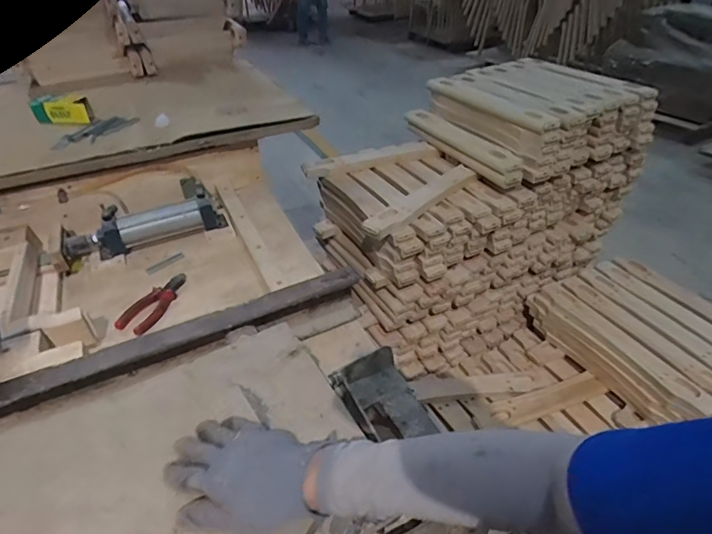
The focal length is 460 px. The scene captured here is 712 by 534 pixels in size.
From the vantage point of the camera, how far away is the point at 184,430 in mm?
477

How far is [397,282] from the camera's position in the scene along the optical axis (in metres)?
1.164

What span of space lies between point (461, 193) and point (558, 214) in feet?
1.082

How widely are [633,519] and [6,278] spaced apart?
0.956m

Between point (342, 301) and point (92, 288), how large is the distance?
1.548 feet

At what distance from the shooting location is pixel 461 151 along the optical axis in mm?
1314

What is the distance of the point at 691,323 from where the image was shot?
1.208 metres

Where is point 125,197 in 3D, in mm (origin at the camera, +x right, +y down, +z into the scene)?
(-514, -155, 1021)

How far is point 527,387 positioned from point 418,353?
30.8 cm

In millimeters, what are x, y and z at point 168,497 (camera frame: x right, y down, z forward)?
(-174, 214, 424)

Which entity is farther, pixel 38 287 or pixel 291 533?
pixel 38 287

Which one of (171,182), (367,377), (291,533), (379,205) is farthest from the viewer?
(379,205)

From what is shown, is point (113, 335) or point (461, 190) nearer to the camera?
point (113, 335)

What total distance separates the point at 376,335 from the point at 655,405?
0.707m

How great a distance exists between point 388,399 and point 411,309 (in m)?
0.562

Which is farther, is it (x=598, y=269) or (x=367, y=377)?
(x=598, y=269)

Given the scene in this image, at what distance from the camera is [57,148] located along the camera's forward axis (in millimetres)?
1024

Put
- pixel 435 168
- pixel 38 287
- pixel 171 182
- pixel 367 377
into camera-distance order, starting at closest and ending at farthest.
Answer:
pixel 367 377 → pixel 38 287 → pixel 171 182 → pixel 435 168

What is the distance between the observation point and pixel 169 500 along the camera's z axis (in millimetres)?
423

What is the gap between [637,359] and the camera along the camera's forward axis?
114.8 centimetres

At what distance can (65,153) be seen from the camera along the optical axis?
39.64 inches

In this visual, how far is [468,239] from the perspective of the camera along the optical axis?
117.9 cm

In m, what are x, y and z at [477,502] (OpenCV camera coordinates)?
(0.090, 0.174, 0.338)
